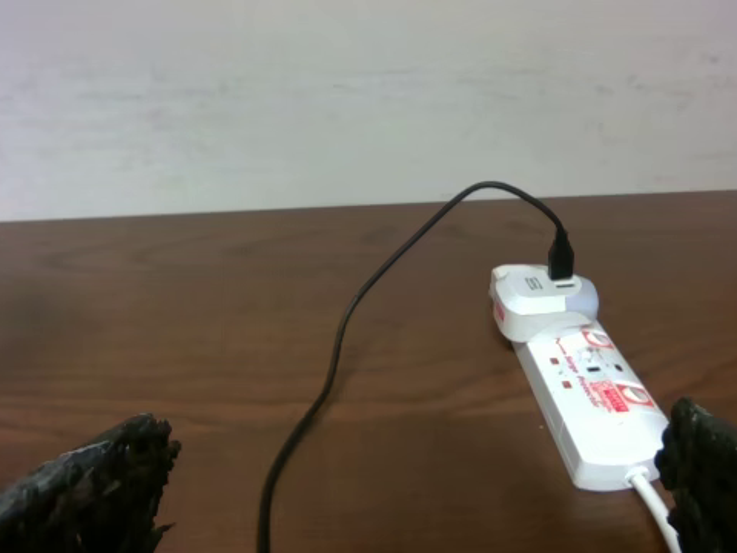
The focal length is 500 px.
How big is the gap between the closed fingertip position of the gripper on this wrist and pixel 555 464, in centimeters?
22.0

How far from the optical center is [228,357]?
1.249 ft

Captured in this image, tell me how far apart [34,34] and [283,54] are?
0.246 m

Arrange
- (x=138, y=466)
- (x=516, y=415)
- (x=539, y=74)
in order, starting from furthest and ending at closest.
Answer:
(x=539, y=74) → (x=516, y=415) → (x=138, y=466)

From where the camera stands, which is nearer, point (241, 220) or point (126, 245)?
point (126, 245)

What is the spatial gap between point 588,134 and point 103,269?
55.6cm

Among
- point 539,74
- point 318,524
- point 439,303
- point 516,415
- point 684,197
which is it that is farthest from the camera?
point 684,197

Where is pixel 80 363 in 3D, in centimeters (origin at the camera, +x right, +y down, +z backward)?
(-21.4, 6.5, -38.5)

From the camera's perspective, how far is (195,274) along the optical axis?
0.493 meters

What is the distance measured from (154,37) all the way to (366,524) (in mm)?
506

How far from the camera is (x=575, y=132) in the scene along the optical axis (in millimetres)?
579

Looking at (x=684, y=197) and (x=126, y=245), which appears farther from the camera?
(x=684, y=197)

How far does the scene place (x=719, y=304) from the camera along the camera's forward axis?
0.399 meters

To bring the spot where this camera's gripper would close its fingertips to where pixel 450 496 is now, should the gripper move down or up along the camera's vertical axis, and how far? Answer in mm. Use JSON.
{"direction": "down", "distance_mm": 84}

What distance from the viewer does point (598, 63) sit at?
0.540 metres

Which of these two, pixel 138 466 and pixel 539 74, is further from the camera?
pixel 539 74

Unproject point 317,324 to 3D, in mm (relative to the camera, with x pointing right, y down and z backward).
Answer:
(-41, 39, -409)

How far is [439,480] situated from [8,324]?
384 mm

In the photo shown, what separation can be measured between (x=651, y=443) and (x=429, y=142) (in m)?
0.418

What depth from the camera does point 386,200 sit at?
2.031 ft

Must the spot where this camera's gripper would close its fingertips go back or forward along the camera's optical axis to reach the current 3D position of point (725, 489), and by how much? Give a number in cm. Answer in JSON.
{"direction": "back", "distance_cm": 2.3}

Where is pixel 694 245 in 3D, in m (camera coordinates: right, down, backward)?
(0.338, -0.033, -0.490)

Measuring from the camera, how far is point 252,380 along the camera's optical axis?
1.171ft

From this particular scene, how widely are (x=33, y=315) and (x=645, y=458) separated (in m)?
0.478

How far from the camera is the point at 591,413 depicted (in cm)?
27.3

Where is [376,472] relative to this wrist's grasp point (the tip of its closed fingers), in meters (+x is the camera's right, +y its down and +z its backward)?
(-0.001, 0.076, -0.188)

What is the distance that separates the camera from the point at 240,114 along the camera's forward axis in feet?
1.845
